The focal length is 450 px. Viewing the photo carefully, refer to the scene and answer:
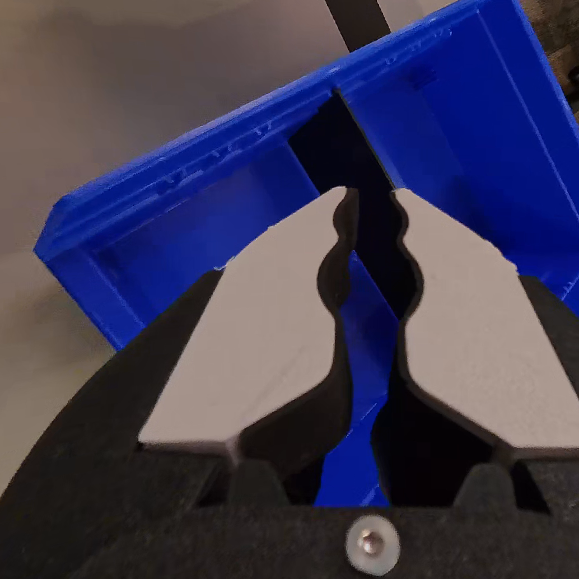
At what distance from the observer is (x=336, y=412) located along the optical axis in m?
0.073

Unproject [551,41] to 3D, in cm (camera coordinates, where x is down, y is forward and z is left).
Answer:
(-95.3, 147.1, -100.8)

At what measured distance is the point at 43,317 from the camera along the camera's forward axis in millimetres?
250

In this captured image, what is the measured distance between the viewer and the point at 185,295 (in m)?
0.092

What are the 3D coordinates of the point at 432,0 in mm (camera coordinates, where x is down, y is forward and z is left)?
(-250, 345, -124)

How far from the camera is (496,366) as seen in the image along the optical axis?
0.234 feet

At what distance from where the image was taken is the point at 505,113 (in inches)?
11.52

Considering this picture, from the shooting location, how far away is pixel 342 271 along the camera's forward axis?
100mm

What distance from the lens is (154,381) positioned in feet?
0.256

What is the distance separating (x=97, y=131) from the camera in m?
0.256

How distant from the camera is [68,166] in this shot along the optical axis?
252 millimetres

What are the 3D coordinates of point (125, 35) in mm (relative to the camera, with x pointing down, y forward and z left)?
(-145, 259, 89)

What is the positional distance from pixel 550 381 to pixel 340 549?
4.1cm
